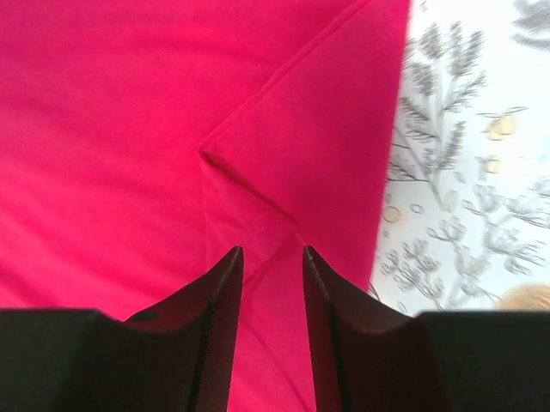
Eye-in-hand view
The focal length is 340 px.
**Question:** Which way is the crimson cloth at <176, 132> from the gripper, left or right?
(a) right
(b) left
**Answer:** (b)

**Question:** From the tips of the fingers, how far forward along the approach axis is the crimson cloth at <176, 132>?
(a) 295 mm
(b) 85 mm
(c) 46 mm
(d) 159 mm
**Answer:** (b)

